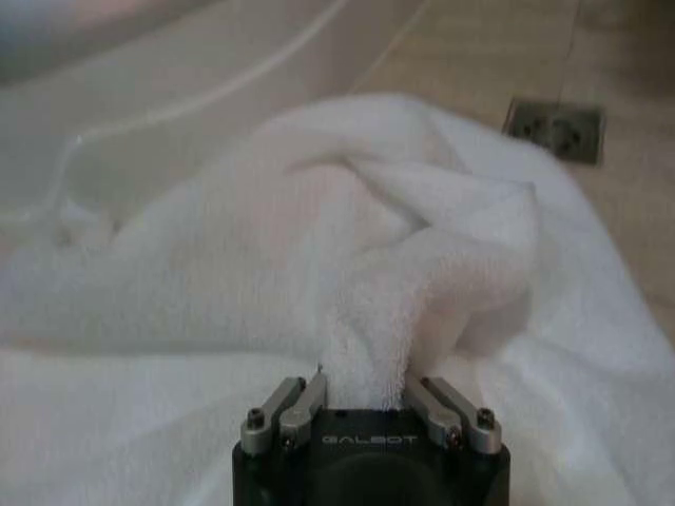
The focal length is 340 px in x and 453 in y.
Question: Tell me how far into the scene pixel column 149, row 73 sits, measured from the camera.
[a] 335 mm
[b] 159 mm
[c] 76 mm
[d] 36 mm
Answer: [a]

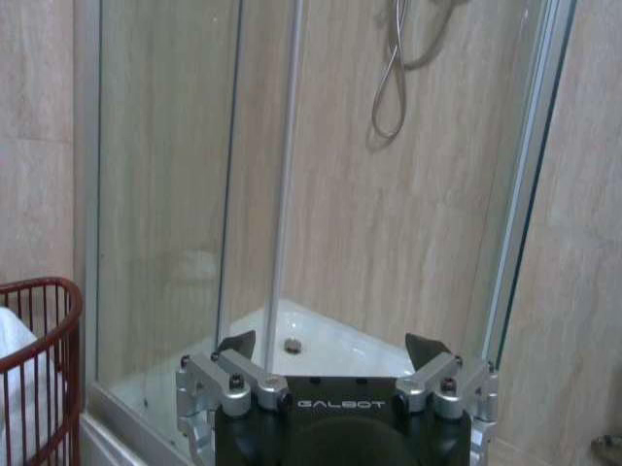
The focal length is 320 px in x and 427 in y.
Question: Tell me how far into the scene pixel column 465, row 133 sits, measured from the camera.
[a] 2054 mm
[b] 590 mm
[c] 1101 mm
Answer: [c]

